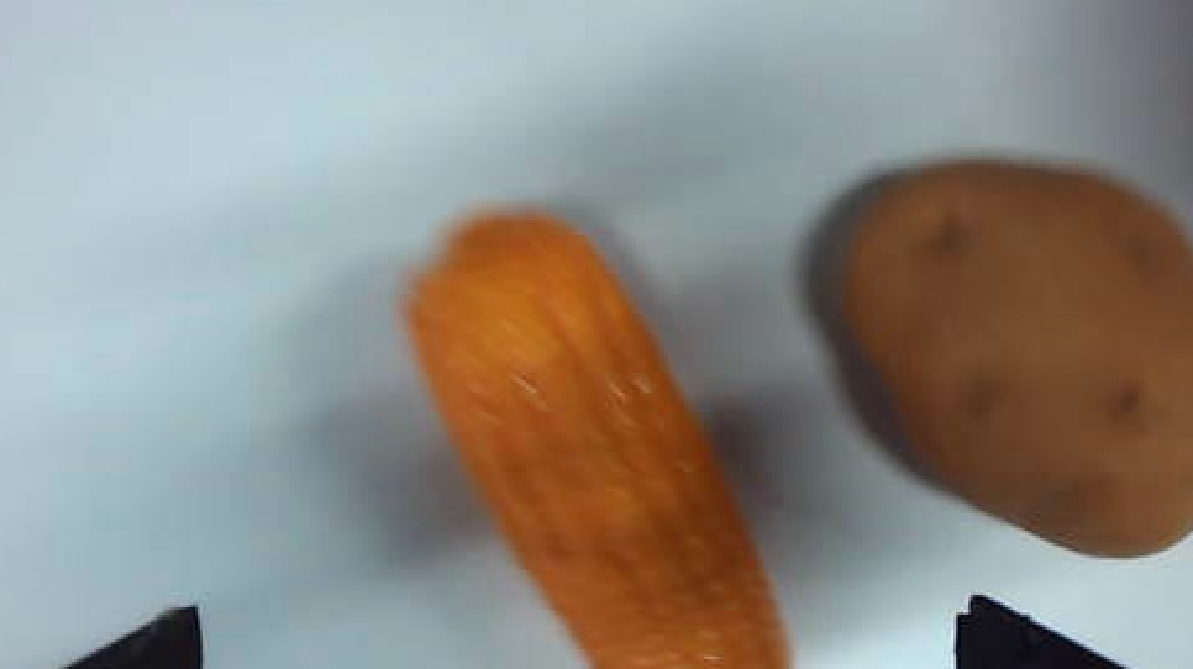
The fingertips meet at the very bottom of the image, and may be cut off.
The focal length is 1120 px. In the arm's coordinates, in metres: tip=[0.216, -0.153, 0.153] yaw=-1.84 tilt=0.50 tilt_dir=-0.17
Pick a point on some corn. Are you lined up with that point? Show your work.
Corn: at (603, 494)
Spot straight below the gripper: (610, 614)
Gap right in the picture ≈ -0.001 m
Gap up in the picture ≈ 0.023 m
Picture right, in the arm's axes = (cos(yaw), sin(yaw)) = (cos(-1.84), sin(-1.84)) = (-0.266, -0.964)
Picture up, in the arm's axes = (-sin(yaw), cos(yaw)) = (0.964, -0.266)
Move = gap right · picture right + gap up · picture up = -0.001 · (-0.266, -0.964) + 0.023 · (0.964, -0.266) = (0.022, -0.005) m
Goal = tip + move = (0.216, -0.153) + (0.022, -0.005) = (0.238, -0.158) m
Length of the move = √(0.022² + (-0.005)²) = 0.023 m
Lined up (within 0.02 m)? 0.023 ≥ 0.02, so no
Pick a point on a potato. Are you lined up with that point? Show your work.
Potato: at (1041, 351)
Spot straight below the gripper: (610, 614)
Gap right in the picture ≈ 0.080 m
Gap up in the picture ≈ 0.048 m
Picture right, in the arm's axes = (cos(yaw), sin(yaw)) = (cos(-1.84), sin(-1.84)) = (-0.266, -0.964)
Picture up, in the arm's axes = (-sin(yaw), cos(yaw)) = (0.964, -0.266)
Move = gap right · picture right + gap up · picture up = 0.080 · (-0.266, -0.964) + 0.048 · (0.964, -0.266) = (0.025, -0.090) m
Goal = tip + move = (0.216, -0.153) + (0.025, -0.090) = (0.241, -0.243) m
Length of the move = √(0.025² + (-0.090)²) = 0.093 m
Lined up (within 0.02 m)? 0.093 ≥ 0.02, so no
